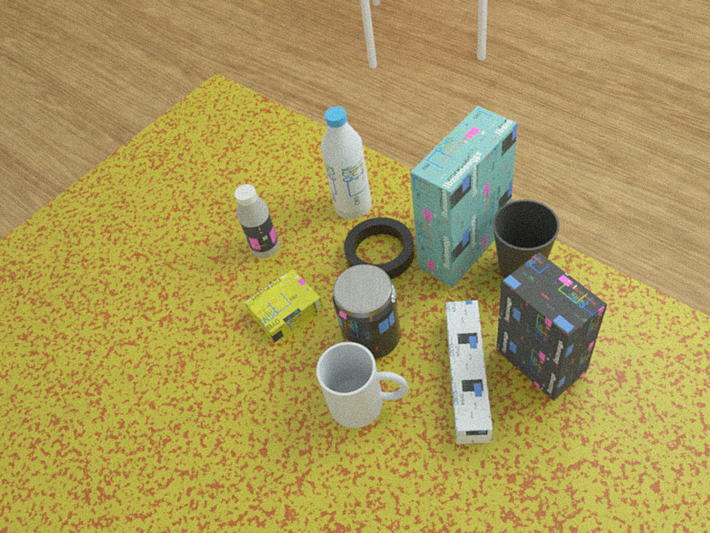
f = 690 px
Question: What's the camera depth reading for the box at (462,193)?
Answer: ~0.869 m

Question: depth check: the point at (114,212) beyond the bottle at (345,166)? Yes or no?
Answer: yes

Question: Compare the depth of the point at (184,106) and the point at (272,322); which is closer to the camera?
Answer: the point at (272,322)

